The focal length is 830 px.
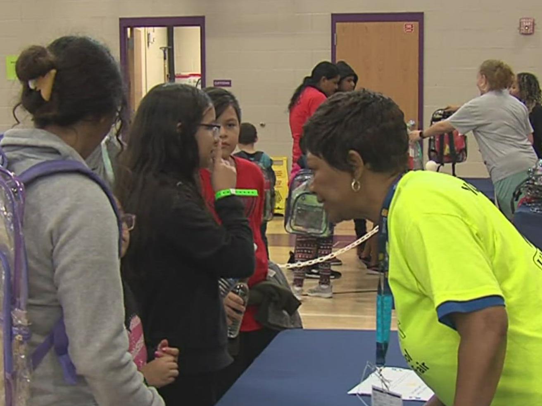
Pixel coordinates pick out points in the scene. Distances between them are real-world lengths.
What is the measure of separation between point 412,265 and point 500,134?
14.6 feet

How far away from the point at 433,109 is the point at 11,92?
4.29 meters

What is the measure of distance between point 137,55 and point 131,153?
922 cm

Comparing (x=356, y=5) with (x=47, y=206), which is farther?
(x=356, y=5)

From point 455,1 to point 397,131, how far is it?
299 inches

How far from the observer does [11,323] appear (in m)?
1.29

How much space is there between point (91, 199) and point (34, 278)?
0.16m

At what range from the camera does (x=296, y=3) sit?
29.0 ft

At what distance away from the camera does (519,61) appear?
8.49m

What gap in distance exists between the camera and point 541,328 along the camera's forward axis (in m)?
1.34

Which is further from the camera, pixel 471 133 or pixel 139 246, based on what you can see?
pixel 471 133

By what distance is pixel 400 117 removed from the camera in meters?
1.43

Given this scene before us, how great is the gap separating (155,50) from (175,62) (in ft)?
2.22

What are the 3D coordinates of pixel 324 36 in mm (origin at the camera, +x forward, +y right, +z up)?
(8849, 565, 1773)

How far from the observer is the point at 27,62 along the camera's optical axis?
4.53 ft

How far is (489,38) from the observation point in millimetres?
8512

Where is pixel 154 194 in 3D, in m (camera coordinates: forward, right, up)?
(2.01, -0.28, 0.02)

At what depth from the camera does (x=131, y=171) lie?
6.80 feet

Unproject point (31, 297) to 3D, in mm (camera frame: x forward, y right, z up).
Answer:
(1331, -383, -151)

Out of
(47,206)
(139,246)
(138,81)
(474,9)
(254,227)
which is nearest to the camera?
(47,206)

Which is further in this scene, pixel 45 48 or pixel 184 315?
pixel 184 315

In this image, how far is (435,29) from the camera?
8.63 m

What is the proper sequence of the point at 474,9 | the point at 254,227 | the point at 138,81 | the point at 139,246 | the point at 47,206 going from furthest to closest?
the point at 138,81, the point at 474,9, the point at 254,227, the point at 139,246, the point at 47,206
